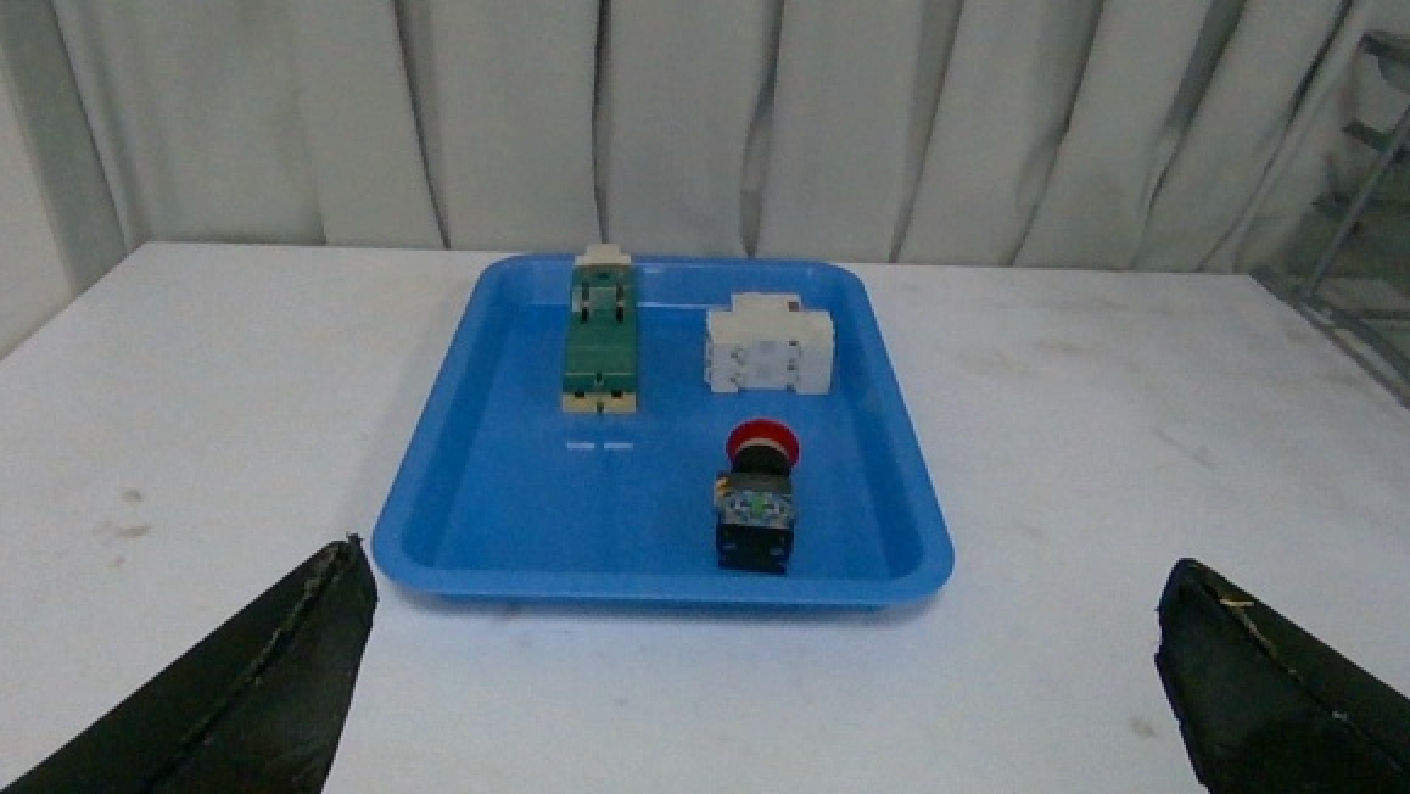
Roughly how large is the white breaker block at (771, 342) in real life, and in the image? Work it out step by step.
Physical span ≈ 7.5 cm
Edges: (706, 341), (833, 344)
Apparent span = √((833 − 706)² + (344 − 341)²) = 127 px
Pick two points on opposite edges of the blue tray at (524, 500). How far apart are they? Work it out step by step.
Physical span ≈ 25.6 cm
Edges: (420, 424), (914, 437)
Apparent span = √((914 − 420)² + (437 − 424)²) = 494 px
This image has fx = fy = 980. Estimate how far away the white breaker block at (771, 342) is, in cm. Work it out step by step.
Depth = focal length × physical span ÷ apparent span = 980 × 7.5 ÷ 127 = 57.9 cm
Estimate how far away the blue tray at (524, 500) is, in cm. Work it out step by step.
Depth = focal length × physical span ÷ apparent span = 980 × 25.6 ÷ 494 = 50.8 cm
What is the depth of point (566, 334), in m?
0.59
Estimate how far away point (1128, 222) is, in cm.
71.2
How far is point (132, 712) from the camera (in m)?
0.07
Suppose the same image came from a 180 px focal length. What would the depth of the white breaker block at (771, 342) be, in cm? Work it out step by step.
Depth = focal length × physical span ÷ apparent span = 180 × 7.5 ÷ 127 = 10.6 cm
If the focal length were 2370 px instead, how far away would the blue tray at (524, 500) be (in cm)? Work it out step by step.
Depth = focal length × physical span ÷ apparent span = 2370 × 25.6 ÷ 494 = 122.8 cm
